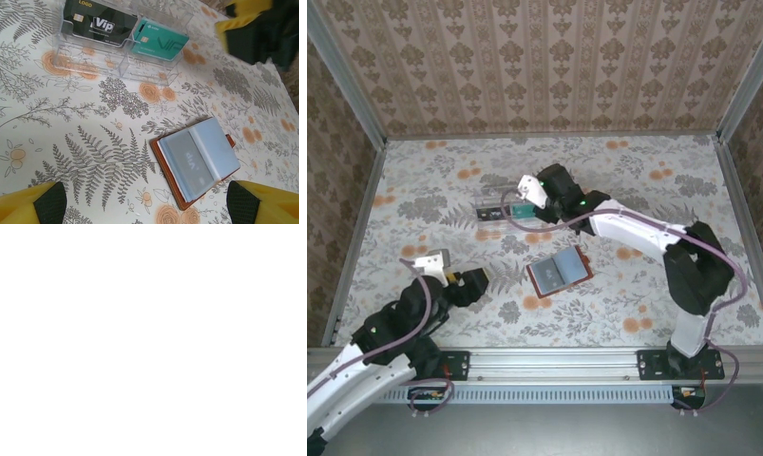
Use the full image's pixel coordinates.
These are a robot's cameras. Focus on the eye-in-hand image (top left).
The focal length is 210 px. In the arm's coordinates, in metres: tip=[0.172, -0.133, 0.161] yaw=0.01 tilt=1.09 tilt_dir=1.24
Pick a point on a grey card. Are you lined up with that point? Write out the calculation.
Grey card: at (185, 165)
Going straight down, the gripper lands at: (63, 216)
Gap right in the image ≈ 0.158 m
Gap up in the image ≈ 0.072 m
Image right, in the arm's axes = (cos(yaw), sin(yaw)) = (cos(0.01), sin(0.01)) = (1.000, 0.010)
Image up, in the arm's axes = (-sin(yaw), cos(yaw)) = (-0.010, 1.000)
Move = gap right × image right + gap up × image up = 0.158 × (1.000, 0.010) + 0.072 × (-0.010, 1.000) = (0.157, 0.074) m
New position = tip + move = (0.172, -0.133) + (0.157, 0.074) = (0.329, -0.059) m
Length of the move = √(0.157² + 0.074²) = 0.174 m
Lined up (within 0.02 m)? 0.174 ≥ 0.02, so no
